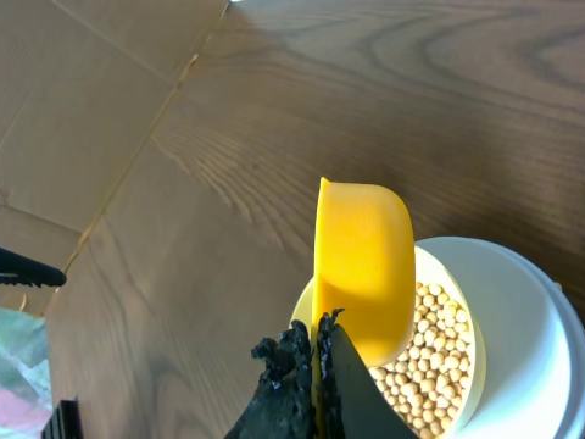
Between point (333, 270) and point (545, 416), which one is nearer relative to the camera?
point (333, 270)

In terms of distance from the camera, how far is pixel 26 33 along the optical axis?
0.710 meters

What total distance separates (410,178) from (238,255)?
22.2cm

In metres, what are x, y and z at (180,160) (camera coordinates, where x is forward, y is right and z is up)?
(0.700, -0.196, 0.104)

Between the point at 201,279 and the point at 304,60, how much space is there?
32.7cm

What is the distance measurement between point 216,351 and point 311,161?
9.13 inches

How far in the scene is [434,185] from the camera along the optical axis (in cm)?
32.0

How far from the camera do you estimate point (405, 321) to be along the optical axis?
12.1cm

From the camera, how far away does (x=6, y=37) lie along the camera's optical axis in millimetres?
698

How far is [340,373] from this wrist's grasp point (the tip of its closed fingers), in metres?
0.026

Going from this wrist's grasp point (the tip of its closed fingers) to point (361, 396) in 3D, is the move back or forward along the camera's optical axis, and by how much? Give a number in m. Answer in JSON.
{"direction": "back", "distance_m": 0.031}

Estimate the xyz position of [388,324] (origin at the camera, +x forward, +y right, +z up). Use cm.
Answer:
(11.8, 2.9, -3.2)

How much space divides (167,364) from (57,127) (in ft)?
1.849

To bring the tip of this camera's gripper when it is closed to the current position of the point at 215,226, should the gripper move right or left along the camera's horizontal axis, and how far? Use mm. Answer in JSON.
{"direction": "left", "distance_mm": 105}

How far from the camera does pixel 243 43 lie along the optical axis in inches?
28.47

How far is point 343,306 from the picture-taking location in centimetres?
11.4

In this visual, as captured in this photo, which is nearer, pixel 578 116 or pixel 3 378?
pixel 578 116

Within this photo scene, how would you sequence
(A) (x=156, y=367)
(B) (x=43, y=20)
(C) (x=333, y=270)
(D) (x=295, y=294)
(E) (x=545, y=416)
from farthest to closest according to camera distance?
(B) (x=43, y=20)
(A) (x=156, y=367)
(D) (x=295, y=294)
(E) (x=545, y=416)
(C) (x=333, y=270)

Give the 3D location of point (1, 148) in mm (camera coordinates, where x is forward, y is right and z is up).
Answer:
(751, -547, 134)

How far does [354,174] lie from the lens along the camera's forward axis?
389 millimetres

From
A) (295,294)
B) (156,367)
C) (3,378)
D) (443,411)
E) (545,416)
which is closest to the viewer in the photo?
(545,416)

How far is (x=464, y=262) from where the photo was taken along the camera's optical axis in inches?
9.30

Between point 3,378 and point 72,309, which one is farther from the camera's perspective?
point 3,378

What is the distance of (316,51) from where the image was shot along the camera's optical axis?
0.533 meters

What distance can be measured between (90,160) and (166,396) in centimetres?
57.2

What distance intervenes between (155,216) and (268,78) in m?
0.297

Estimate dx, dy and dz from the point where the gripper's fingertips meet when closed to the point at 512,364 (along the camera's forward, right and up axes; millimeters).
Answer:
(103, 110, -39)
